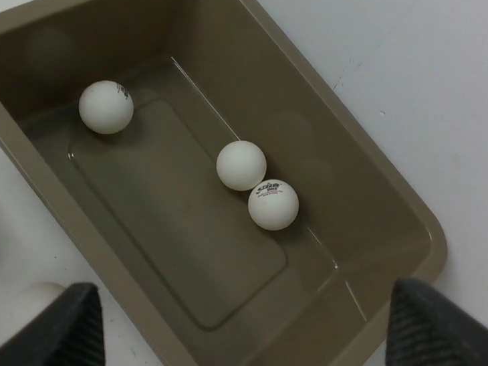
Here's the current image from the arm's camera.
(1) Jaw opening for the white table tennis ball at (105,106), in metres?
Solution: 0.039
